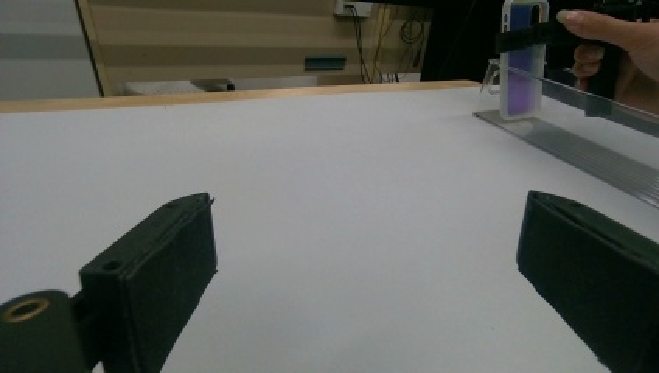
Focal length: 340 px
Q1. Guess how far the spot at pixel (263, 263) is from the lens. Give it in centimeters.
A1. Roughly 20.1 cm.

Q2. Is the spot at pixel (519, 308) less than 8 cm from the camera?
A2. No.

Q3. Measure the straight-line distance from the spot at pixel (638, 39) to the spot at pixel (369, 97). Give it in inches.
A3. Roughly 11.3 in.

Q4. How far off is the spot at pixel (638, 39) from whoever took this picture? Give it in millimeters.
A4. Roughly 317 mm.

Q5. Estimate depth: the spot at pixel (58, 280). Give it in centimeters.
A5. Roughly 17.4 cm.

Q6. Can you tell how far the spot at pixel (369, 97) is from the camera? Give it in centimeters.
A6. Roughly 47.9 cm.

